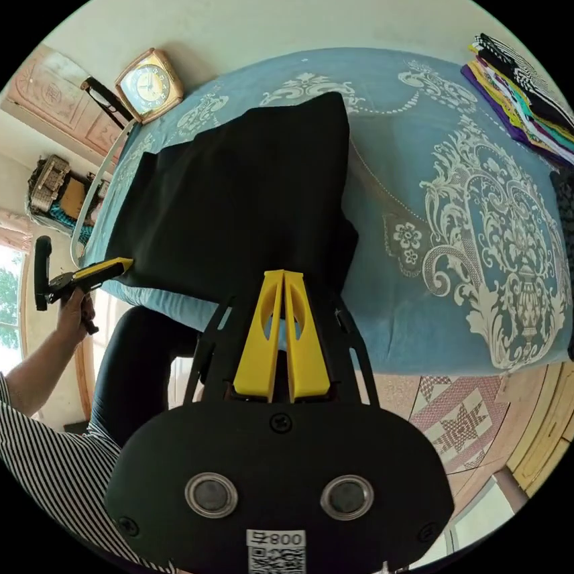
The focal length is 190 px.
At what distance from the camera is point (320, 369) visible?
6.8cm

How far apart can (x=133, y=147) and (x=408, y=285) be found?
4.249 ft

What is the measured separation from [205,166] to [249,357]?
0.336 m

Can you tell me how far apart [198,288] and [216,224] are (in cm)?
9.4

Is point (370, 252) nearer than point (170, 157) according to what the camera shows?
Yes

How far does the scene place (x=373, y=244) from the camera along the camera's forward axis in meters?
0.233

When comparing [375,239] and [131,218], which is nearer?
[375,239]

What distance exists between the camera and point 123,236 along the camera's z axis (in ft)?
1.174

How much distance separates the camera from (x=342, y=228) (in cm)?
22.6

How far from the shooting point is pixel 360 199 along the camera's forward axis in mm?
249

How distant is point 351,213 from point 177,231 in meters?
0.273

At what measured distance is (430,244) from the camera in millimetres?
209

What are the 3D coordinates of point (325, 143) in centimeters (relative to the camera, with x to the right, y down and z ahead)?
(5.8, -20.4, 21.9)

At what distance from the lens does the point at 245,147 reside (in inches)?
10.08

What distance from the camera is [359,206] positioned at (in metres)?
0.247

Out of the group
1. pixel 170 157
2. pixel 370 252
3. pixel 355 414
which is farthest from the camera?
pixel 170 157

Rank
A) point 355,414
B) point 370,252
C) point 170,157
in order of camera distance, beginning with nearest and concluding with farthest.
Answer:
point 355,414 < point 370,252 < point 170,157

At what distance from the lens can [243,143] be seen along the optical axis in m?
0.258

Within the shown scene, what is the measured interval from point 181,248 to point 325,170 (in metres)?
0.238

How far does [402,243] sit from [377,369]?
0.165m

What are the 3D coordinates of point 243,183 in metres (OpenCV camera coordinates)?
(-0.063, -0.152, 0.247)

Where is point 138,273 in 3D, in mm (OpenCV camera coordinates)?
(-292, -22, 299)
